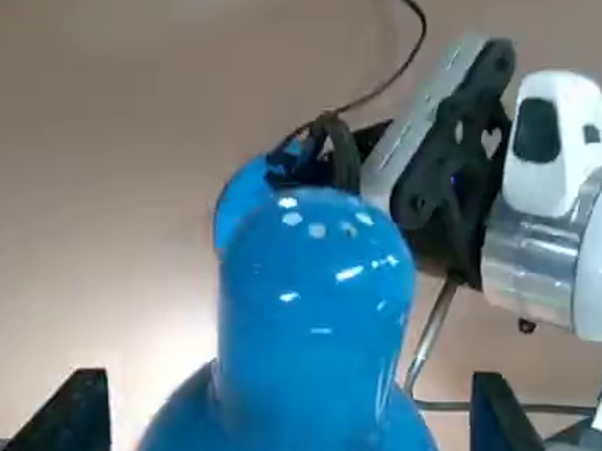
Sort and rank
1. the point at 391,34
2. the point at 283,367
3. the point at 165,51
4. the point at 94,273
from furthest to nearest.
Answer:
the point at 391,34
the point at 165,51
the point at 94,273
the point at 283,367

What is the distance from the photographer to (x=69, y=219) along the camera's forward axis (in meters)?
0.465

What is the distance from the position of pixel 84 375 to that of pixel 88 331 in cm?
33.8

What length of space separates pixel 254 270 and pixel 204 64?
1.354ft

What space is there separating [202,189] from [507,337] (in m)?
0.275

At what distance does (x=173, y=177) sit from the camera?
1.581 feet

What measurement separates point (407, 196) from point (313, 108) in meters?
0.248

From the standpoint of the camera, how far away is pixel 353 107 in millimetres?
515

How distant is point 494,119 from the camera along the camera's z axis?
314mm

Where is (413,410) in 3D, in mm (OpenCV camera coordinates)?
(28, 45, 154)

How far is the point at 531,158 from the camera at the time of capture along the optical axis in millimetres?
294

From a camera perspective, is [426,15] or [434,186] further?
[426,15]

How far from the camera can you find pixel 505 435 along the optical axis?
112 mm

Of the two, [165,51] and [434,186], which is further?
[165,51]

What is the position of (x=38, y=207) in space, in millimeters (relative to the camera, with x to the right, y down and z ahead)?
(-193, -14, 463)

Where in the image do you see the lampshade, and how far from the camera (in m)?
(299, 426), 0.127 m

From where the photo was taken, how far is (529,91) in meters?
0.297

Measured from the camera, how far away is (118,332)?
459 mm
